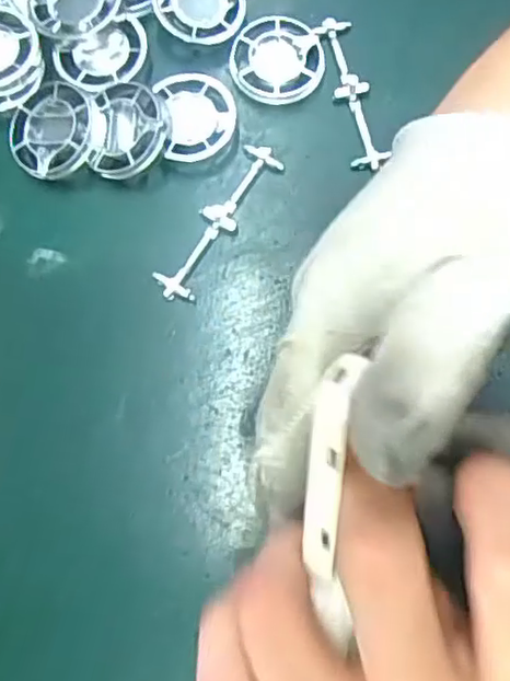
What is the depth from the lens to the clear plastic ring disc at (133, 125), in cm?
27.6
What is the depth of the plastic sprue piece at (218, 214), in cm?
28.0
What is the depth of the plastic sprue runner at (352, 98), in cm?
29.7
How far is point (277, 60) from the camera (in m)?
0.29
